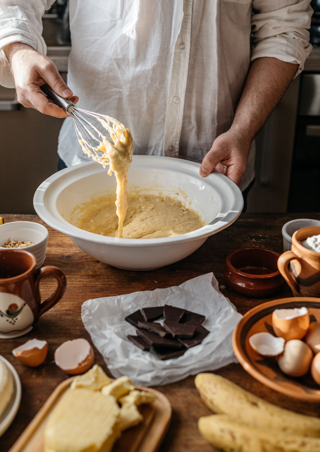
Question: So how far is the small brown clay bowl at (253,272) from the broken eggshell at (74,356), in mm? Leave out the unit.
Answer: 307

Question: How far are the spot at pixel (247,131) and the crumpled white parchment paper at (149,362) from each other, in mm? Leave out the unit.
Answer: 519

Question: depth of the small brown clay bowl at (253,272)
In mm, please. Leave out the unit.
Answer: 838

